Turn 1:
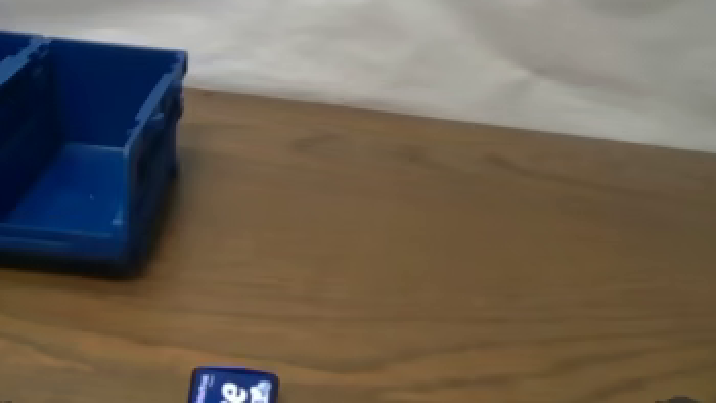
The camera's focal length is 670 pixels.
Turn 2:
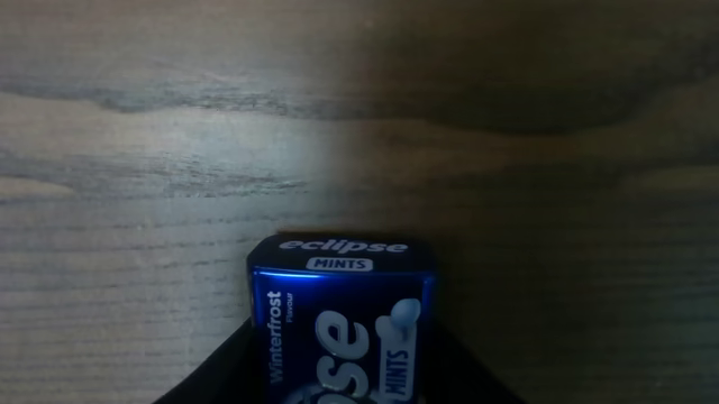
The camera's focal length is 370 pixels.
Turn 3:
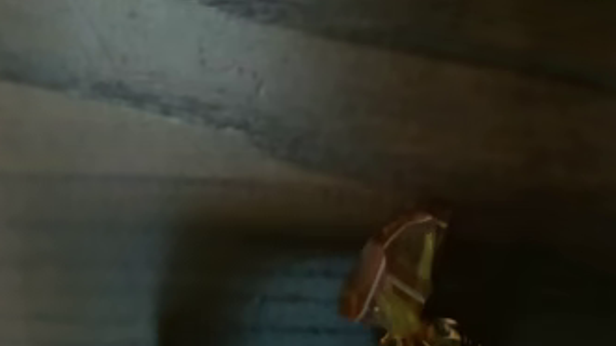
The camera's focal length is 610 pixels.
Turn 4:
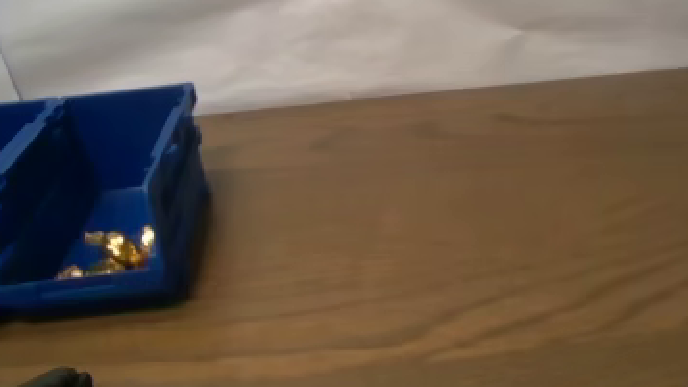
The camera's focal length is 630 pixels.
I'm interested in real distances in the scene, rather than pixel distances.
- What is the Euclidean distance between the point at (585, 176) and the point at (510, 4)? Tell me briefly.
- They're about 0.184 m apart.
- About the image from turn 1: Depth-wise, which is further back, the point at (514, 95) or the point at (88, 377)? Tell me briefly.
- the point at (514, 95)
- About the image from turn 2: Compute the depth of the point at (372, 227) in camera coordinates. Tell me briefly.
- It's roughly 0.095 m from the lens.
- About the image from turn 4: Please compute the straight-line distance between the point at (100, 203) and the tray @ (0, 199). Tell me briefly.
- They're about 0.123 m apart.
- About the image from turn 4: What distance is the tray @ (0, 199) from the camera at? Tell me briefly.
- Approximately 0.370 m.
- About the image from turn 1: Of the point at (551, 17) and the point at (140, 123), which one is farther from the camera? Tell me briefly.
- the point at (551, 17)
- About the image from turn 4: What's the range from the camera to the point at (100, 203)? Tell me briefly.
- Depth: 0.493 m.
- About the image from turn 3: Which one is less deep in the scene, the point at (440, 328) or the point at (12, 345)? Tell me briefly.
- Going with the point at (440, 328).
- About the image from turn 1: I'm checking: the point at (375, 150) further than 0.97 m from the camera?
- no
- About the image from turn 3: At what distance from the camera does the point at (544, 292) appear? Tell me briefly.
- The depth is 0.096 m.
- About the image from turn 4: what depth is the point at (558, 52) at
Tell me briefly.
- It's roughly 0.581 m from the lens.
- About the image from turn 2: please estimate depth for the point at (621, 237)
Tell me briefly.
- I'd say 0.096 m.
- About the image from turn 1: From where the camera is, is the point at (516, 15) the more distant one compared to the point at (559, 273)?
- yes
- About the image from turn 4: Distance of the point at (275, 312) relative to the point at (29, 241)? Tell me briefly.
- Close to 0.154 m.
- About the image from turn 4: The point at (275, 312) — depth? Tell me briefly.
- Roughly 0.372 m.
